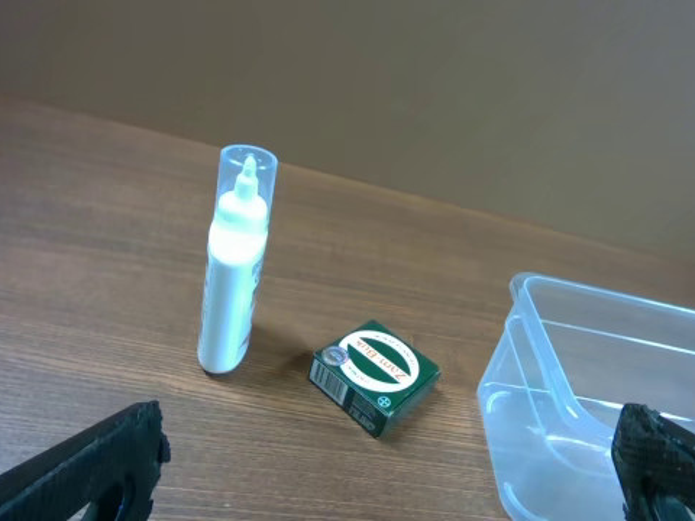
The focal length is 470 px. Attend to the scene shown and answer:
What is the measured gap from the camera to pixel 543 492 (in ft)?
0.788

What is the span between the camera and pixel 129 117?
0.586m

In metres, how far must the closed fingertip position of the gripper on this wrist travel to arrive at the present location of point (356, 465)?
0.196

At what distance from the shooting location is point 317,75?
21.50 inches

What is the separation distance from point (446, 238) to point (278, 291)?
229mm

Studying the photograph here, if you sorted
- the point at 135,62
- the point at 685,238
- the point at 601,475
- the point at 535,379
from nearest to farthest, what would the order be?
the point at 601,475 → the point at 535,379 → the point at 135,62 → the point at 685,238

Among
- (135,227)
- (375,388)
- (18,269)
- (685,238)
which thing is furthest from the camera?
(685,238)

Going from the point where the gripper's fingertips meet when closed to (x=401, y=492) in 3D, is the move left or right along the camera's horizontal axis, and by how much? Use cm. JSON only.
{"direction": "right", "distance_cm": 2.3}

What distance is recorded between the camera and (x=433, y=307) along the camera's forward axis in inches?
16.42

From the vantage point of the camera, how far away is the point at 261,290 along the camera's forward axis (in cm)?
38.5

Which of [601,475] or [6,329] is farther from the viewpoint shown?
[6,329]

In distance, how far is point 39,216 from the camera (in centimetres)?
40.3

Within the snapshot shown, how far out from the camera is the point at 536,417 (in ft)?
0.814

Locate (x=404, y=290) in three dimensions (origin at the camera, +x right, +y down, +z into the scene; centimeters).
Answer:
(5.3, 2.7, 42.9)

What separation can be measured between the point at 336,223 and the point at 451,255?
12.8 cm

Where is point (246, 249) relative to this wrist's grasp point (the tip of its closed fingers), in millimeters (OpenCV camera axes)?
(-61, -40, 163)

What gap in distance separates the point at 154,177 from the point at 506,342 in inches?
15.13

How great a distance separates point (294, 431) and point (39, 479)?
22.6cm

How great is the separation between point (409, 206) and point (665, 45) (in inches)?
13.61

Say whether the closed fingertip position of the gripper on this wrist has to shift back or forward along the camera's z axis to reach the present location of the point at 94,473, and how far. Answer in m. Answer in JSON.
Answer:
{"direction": "back", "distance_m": 0.017}

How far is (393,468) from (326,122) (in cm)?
42.0

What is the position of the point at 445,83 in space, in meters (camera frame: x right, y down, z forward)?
(0.115, -0.207, 0.540)

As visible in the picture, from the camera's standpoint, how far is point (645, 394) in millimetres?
350

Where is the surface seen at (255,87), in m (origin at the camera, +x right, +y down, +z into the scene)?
(-0.105, -0.201, 0.557)

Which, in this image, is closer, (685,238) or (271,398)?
(271,398)

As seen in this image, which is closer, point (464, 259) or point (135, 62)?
point (464, 259)

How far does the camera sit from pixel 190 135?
59.3 cm
